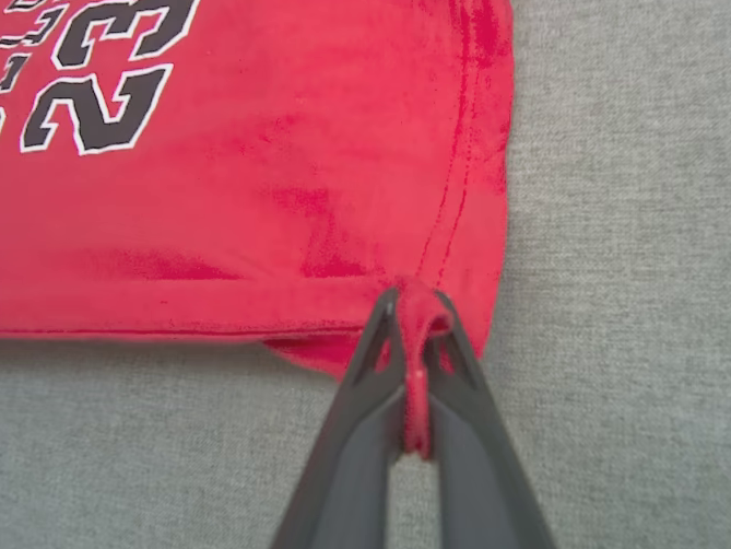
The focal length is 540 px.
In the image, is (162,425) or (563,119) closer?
(563,119)

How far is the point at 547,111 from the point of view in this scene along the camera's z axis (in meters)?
0.16

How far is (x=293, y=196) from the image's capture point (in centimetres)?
17.6

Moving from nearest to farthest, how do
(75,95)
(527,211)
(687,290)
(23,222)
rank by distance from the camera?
(687,290) < (527,211) < (23,222) < (75,95)

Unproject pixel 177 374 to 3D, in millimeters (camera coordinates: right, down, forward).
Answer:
(-63, 34, 186)

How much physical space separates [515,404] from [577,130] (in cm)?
8.2

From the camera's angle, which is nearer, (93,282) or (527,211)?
(527,211)

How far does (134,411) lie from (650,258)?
17.0 centimetres

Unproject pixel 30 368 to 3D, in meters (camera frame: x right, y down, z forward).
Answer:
(-0.128, 0.036, 0.212)

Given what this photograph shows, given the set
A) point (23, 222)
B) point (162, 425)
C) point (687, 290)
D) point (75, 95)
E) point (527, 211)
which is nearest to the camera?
point (687, 290)

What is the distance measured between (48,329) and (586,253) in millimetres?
173

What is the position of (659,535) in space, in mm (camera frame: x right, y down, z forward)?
(69, 61, 123)

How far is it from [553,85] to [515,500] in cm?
14.0

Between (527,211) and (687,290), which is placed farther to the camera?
(527,211)

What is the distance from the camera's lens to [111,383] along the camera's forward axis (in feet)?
0.64

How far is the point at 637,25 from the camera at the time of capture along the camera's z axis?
16.1 centimetres

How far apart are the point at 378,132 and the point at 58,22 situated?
0.21 meters

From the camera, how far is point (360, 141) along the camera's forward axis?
17.5cm

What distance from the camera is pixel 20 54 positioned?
278 millimetres

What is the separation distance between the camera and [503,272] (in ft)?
0.50

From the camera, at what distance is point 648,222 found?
0.464 ft

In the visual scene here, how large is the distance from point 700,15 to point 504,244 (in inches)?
3.78

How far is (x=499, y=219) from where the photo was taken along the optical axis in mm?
151
